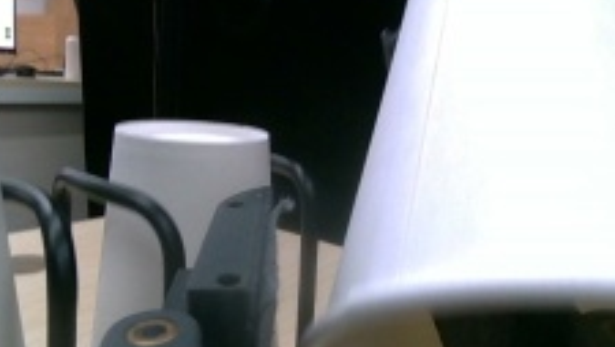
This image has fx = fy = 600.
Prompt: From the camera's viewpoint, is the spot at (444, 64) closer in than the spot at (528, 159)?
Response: no

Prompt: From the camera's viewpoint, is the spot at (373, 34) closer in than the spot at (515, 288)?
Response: no

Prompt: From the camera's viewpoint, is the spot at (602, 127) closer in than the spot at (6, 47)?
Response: yes

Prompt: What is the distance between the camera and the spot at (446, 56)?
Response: 4.0 inches

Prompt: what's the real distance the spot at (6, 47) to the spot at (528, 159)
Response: 79.9 inches

